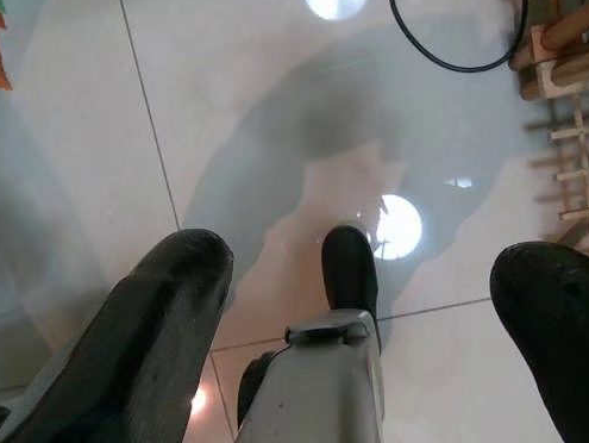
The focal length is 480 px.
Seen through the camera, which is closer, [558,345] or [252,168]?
[558,345]

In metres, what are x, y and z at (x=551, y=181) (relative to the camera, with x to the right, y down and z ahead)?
(0.331, -0.051, 0.594)

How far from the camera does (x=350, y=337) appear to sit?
1.098 ft

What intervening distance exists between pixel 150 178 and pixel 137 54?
0.166m

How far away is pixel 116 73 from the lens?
659 mm

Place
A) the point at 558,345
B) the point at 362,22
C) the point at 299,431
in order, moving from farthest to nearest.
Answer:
the point at 362,22 → the point at 299,431 → the point at 558,345

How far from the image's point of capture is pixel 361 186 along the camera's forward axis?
63.1cm

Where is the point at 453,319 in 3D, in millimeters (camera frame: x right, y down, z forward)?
(218, 135, 640)

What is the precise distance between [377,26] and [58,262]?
55.4cm

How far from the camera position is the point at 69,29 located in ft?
2.163

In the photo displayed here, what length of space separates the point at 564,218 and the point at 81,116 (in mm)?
655

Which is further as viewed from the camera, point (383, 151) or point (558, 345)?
point (383, 151)

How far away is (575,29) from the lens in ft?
1.352

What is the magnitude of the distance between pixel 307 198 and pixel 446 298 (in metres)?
0.232

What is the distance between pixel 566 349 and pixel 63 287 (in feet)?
2.485

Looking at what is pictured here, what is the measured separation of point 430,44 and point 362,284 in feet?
1.050

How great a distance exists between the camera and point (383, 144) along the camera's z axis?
61.8 centimetres

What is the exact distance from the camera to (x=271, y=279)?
2.202 ft

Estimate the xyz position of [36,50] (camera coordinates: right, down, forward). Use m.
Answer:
(-0.348, -0.231, 0.670)

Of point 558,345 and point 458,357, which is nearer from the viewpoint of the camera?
point 558,345

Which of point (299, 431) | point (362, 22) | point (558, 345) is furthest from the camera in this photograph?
point (362, 22)

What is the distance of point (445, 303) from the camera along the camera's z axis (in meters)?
0.637

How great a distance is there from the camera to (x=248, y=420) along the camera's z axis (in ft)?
0.733
